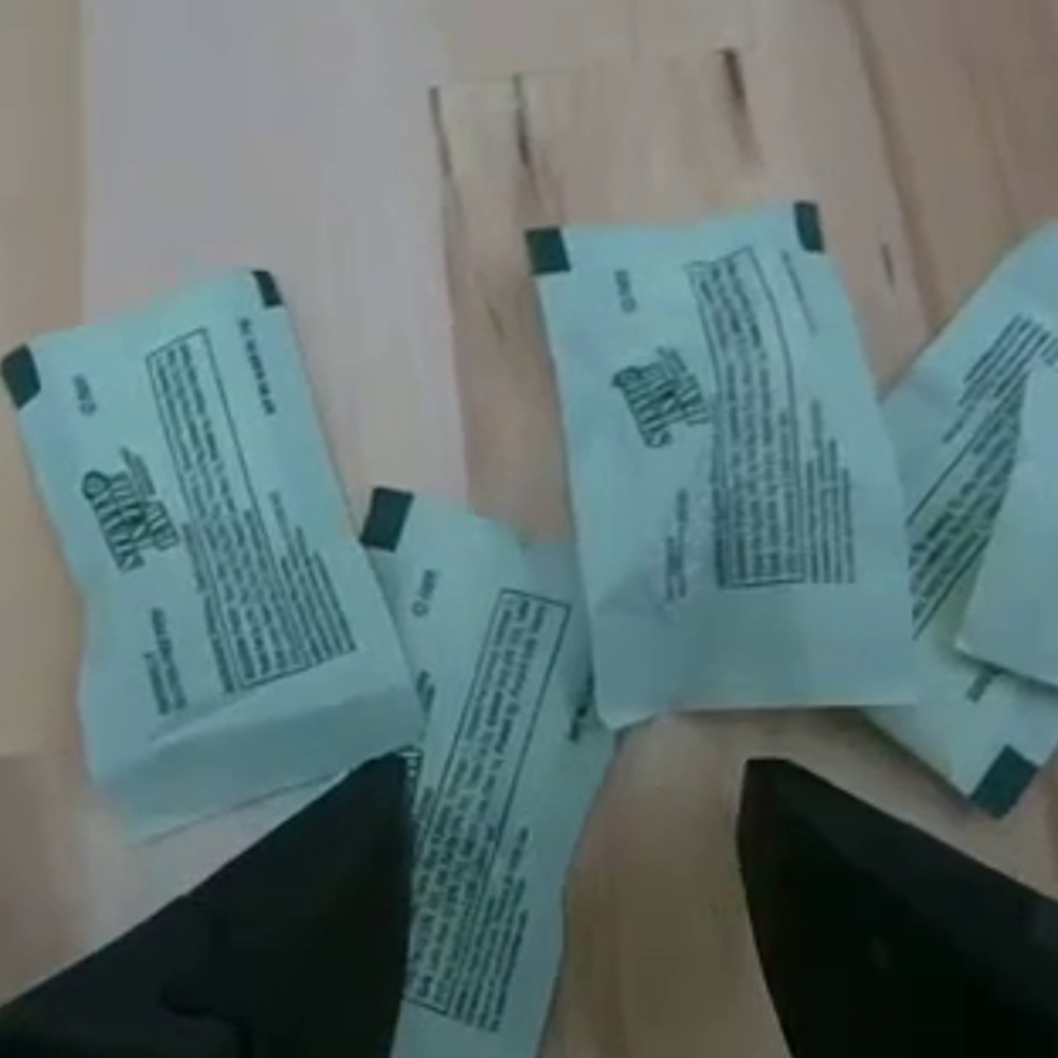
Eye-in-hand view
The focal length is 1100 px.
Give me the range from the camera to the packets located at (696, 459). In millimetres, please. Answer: I'd estimate 115 mm.
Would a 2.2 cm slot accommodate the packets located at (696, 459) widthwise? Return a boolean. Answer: False
